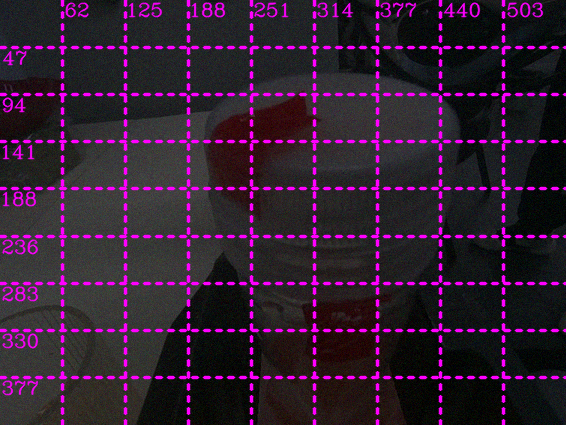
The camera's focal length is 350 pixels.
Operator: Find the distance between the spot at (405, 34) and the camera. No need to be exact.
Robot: About 0.23 m
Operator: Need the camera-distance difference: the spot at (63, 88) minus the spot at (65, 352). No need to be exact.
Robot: About 0.34 m
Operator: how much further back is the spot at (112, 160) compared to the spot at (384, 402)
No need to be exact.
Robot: About 0.44 m
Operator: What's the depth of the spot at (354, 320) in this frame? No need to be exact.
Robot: About 0.06 m
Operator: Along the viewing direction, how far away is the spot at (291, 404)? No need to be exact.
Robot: About 0.07 m
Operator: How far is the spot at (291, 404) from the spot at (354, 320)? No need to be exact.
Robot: About 0.03 m
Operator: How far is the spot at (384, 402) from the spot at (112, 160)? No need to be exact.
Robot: About 0.53 m
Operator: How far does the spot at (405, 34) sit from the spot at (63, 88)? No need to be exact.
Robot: About 0.50 m
